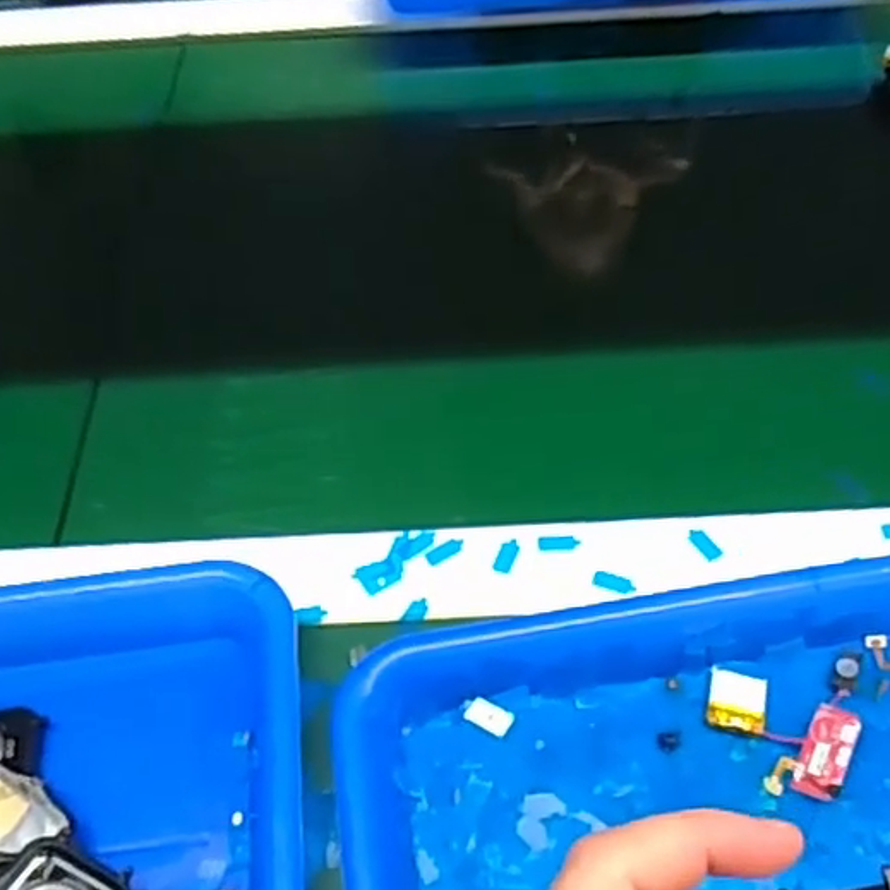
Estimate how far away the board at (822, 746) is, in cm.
34.0
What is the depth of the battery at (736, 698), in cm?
35.5
